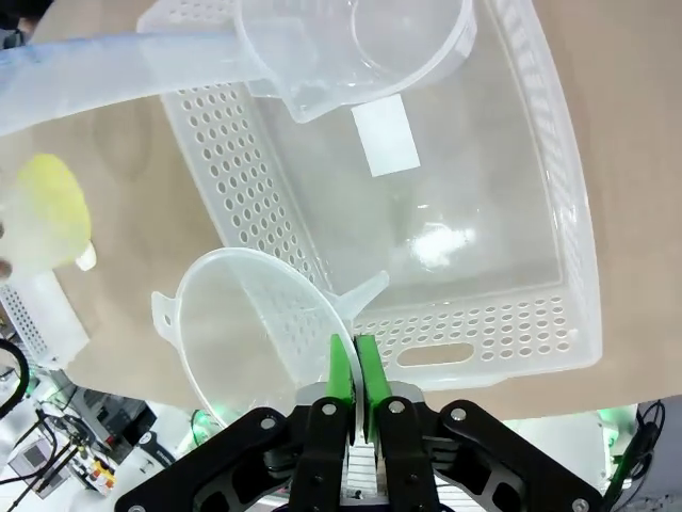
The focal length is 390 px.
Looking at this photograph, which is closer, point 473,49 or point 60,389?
point 473,49

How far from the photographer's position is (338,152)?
0.271 meters

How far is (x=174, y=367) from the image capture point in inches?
19.37

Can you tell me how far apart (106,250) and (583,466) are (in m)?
0.681

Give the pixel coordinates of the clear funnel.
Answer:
(250, 325)

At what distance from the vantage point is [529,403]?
30.4cm

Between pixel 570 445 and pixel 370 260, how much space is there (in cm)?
38.3

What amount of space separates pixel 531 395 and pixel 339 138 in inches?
10.60

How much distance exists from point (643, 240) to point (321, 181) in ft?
0.797

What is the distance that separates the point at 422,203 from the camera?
0.265m

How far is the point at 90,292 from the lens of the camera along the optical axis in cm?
50.2

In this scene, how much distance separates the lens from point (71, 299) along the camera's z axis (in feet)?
1.788

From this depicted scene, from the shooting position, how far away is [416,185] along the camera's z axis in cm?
26.1

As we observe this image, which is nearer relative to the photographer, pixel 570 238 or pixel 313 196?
pixel 570 238

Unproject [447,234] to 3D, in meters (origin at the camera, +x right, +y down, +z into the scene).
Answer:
(0.075, -0.020, 0.269)

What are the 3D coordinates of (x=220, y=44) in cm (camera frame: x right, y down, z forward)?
(-6.2, -11.1, 16.8)

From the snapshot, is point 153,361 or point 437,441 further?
point 153,361

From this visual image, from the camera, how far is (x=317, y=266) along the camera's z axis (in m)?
0.316
